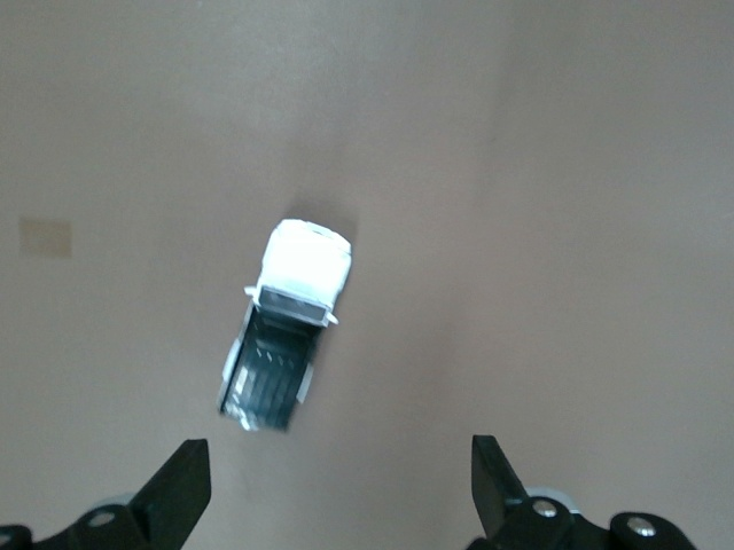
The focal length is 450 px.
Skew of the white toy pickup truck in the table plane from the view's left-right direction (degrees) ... 66
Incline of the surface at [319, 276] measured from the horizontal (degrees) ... 15
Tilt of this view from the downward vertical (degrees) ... 12
